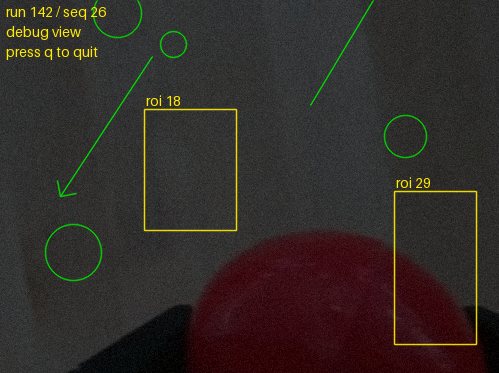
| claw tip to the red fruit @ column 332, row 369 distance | 31 millimeters |
